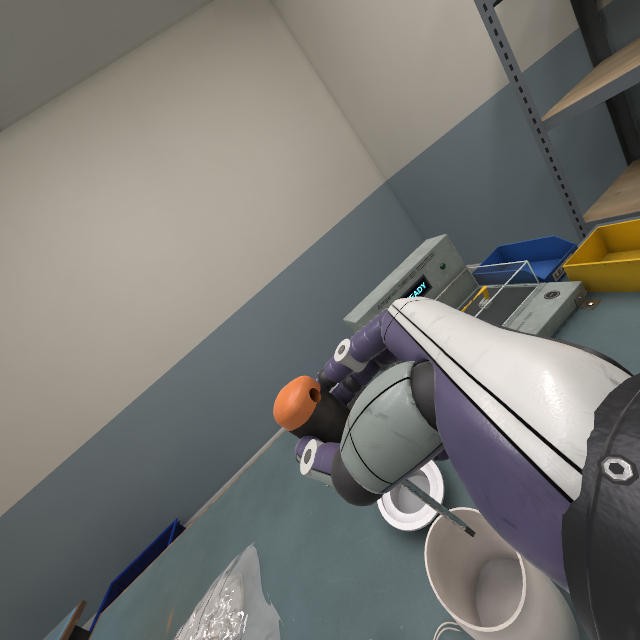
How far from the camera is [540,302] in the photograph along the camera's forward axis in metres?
0.480

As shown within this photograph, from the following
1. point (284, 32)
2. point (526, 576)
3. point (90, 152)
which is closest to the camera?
point (526, 576)

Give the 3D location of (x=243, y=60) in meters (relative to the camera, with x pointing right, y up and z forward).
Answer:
(-0.563, 1.910, 1.866)

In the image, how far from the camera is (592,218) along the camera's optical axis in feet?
3.226

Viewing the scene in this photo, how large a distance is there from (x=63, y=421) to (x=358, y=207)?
2.750 m

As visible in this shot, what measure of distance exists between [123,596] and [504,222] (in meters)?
2.517

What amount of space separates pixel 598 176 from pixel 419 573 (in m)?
1.816

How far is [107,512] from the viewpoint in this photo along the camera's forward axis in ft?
6.187

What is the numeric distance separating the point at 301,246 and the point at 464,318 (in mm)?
2131

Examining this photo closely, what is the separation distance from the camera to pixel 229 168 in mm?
1906

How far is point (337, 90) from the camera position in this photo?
198.6cm

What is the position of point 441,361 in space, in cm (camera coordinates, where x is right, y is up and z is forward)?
(3.5, -1.2, 7.3)

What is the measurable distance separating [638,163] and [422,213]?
50.17 inches

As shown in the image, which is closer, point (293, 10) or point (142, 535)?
point (293, 10)

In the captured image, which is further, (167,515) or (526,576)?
(167,515)

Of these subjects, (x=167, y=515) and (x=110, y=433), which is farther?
(x=167, y=515)

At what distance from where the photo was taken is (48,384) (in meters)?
1.711

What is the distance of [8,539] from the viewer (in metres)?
1.727

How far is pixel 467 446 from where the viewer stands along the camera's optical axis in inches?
2.25

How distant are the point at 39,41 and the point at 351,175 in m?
1.951

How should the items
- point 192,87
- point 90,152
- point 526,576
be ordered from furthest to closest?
point 192,87 > point 90,152 > point 526,576

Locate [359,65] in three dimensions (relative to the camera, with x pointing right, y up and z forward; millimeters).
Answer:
(267, 1721, 1714)

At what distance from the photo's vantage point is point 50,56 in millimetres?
1405
